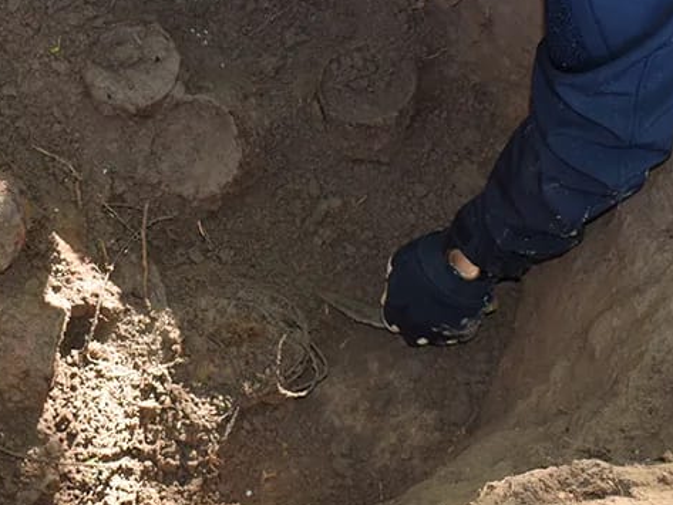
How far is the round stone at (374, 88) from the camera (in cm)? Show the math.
Edges: (318, 88), (416, 88)
True size ~ 22.8 cm
Size in the image = 416 - 318 = 98 px
Focal length ~ 1250 px
Distance from the camera = focal length * true size / size in the image = 1250 * 22.8 / 98 = 290.8 cm
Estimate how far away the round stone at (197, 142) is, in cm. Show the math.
Edges: (197, 96), (197, 202)
True size ~ 23.9 cm
Size in the image = 202 - 96 = 106 px
Distance from the camera = focal length * true size / size in the image = 1250 * 23.9 / 106 = 281.8 cm
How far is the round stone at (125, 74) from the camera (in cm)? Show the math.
Edges: (83, 70), (180, 70)
True size ~ 21.8 cm
Size in the image = 180 - 83 = 97 px
Distance from the camera = focal length * true size / size in the image = 1250 * 21.8 / 97 = 280.9 cm
